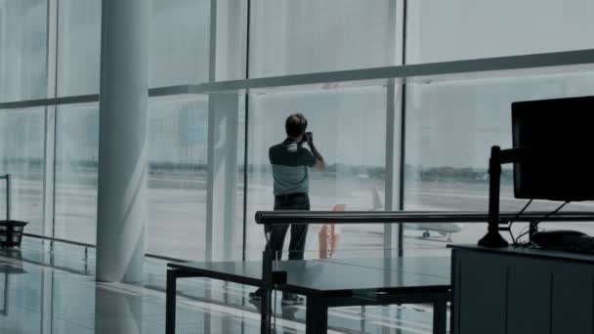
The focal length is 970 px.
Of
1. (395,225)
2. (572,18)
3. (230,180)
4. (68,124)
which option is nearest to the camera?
(572,18)

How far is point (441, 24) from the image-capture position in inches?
321

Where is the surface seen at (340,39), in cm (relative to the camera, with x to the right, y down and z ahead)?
(41, -119, 910)

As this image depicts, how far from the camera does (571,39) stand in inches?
283

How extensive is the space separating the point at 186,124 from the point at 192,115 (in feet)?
0.55

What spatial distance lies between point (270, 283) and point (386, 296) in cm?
45

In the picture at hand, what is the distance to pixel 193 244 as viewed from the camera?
36.9 feet

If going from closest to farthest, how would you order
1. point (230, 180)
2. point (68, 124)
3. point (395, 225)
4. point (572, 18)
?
point (572, 18) < point (395, 225) < point (230, 180) < point (68, 124)

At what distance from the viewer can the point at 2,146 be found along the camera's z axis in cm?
1628

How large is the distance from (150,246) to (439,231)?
15.4ft

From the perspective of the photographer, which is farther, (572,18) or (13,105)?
(13,105)

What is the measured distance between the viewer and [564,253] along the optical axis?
2797 mm

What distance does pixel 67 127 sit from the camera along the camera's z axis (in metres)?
14.3

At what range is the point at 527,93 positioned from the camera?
25.3 ft

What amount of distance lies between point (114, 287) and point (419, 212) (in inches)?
219

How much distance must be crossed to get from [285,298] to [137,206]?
6.13m

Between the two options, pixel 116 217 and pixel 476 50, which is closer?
pixel 476 50

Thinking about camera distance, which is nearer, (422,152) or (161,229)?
(422,152)

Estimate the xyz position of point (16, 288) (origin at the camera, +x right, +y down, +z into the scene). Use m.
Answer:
(-2.63, 1.14, 9.11)

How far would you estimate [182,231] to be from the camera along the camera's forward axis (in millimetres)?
11430

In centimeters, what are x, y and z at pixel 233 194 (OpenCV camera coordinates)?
(-71, 31, 1073)

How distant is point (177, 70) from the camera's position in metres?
11.3

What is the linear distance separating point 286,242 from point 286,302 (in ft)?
7.27
